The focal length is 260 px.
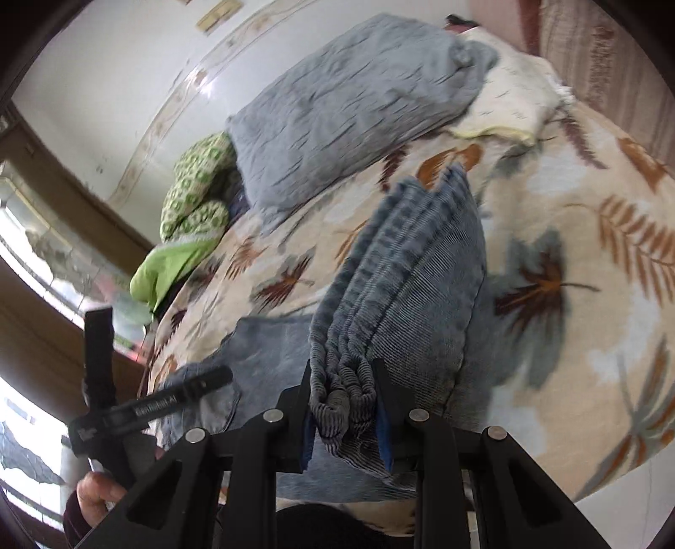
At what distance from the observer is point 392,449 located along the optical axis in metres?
0.07

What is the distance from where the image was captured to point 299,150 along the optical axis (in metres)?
0.47

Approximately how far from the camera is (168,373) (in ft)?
1.68

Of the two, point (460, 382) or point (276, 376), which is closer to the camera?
point (460, 382)

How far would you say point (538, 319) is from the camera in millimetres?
175

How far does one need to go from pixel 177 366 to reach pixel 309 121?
615 mm

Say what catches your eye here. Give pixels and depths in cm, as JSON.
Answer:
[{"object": "bunched elastic waistband", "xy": [338, 397], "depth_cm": 9.9}, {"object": "pants", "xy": [426, 287], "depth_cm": 12.9}]

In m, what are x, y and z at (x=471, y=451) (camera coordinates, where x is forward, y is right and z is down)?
(0.064, 0.041, 0.049)

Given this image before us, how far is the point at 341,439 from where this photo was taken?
99 mm

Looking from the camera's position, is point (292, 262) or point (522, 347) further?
point (292, 262)

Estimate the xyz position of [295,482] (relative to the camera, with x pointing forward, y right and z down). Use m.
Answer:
(0.203, -0.045, 0.178)

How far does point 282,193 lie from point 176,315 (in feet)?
1.55

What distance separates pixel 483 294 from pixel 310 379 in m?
0.18

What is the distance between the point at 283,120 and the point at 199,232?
401 mm

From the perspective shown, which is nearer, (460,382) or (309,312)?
(460,382)

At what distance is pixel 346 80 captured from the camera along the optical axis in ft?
1.30

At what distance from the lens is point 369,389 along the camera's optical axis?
0.331 ft

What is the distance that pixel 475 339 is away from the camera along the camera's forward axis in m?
0.20
